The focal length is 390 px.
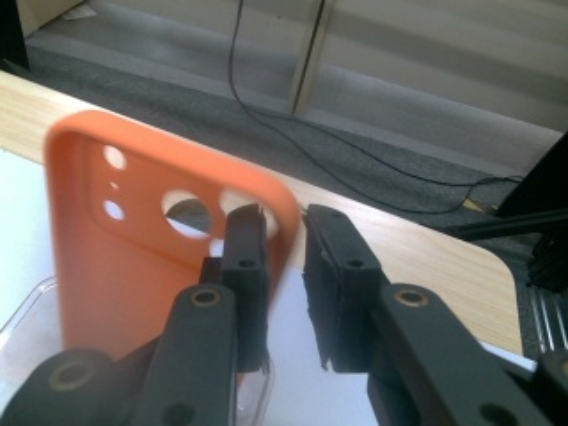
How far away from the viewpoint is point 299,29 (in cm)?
124.6

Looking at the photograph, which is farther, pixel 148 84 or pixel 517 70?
pixel 148 84

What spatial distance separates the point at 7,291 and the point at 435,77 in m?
1.315

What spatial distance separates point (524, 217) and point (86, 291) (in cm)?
125.4

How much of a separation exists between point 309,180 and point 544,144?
91.0cm

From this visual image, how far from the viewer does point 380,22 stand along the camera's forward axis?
1175mm

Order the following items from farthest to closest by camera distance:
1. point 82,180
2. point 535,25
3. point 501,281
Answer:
point 535,25 > point 501,281 > point 82,180

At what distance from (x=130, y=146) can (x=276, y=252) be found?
44 mm

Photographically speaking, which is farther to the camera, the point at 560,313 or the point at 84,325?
the point at 560,313

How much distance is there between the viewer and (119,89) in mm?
1462

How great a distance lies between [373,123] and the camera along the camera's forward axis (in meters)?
1.567

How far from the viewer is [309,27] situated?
122.9cm

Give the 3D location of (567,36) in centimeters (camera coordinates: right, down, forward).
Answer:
(75.0, -47.1, 109.6)

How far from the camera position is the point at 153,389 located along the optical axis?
0.048m

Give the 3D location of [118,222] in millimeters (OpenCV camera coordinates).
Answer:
(-51, 3, 114)

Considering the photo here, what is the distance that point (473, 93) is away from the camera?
4.164 feet

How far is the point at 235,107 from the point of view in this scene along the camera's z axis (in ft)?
5.020

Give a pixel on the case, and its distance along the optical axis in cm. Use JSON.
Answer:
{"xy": [141, 267], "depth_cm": 12.2}
